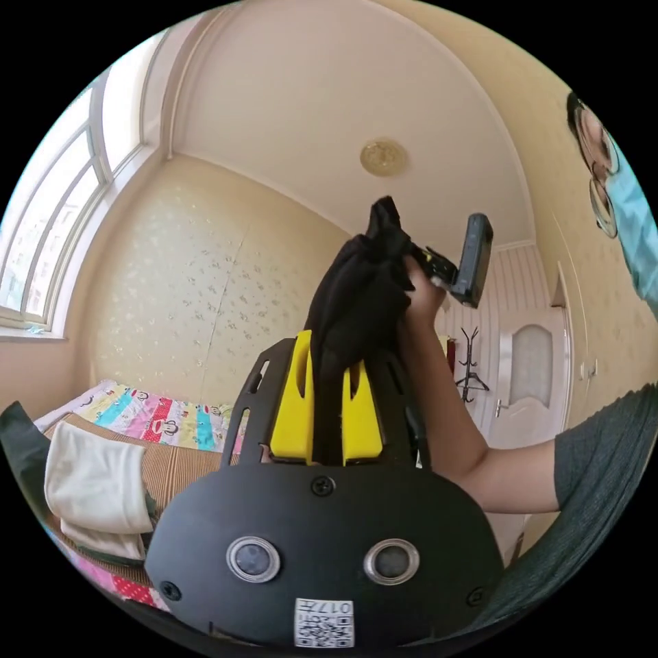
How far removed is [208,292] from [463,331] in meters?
3.176

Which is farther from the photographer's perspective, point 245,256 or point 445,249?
point 445,249

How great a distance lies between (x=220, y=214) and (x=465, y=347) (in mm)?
3526

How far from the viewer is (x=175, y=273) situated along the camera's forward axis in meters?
1.506

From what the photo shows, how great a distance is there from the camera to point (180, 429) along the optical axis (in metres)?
0.988

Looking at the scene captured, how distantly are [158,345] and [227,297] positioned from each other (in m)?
0.862

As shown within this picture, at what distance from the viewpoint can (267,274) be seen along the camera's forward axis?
2.123m

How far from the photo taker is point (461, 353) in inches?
89.41

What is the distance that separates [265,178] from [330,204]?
0.996 metres

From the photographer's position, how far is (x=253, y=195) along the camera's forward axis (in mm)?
2027

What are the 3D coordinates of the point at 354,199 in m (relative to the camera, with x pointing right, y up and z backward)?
(0.301, 1.867, -2.246)

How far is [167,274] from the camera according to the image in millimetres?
1451

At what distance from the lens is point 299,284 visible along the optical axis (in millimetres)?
2362

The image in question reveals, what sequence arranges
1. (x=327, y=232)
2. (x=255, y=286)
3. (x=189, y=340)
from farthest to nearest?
(x=327, y=232) → (x=255, y=286) → (x=189, y=340)

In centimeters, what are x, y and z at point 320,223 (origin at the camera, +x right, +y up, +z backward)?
(-18.6, 169.4, -263.8)

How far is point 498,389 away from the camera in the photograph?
70.03 inches

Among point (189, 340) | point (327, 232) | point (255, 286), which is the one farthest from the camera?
point (327, 232)

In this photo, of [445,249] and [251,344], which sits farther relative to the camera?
[445,249]

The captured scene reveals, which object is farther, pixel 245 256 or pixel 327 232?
pixel 327 232

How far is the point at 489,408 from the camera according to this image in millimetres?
1816

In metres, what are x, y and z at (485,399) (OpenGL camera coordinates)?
(1.906, -0.797, -1.876)

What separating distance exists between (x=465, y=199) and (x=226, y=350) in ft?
10.529

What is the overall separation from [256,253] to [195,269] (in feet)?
2.388
